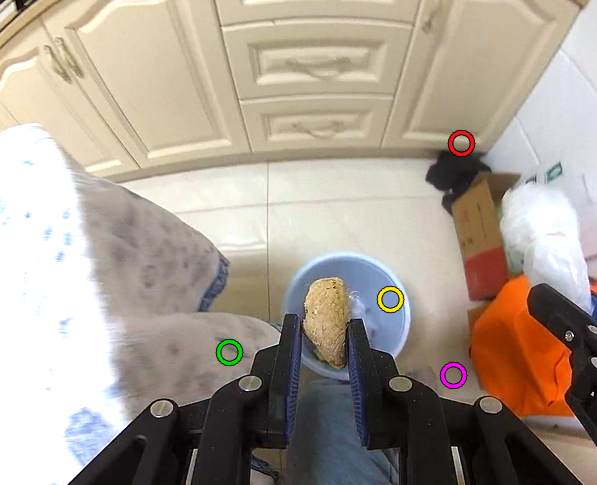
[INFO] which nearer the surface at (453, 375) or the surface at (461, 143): The surface at (453, 375)
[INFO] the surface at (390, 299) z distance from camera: 596 millimeters
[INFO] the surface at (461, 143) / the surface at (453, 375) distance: 733 millimeters
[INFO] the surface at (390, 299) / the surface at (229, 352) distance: 475 millimeters
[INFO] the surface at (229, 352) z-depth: 188 millimeters
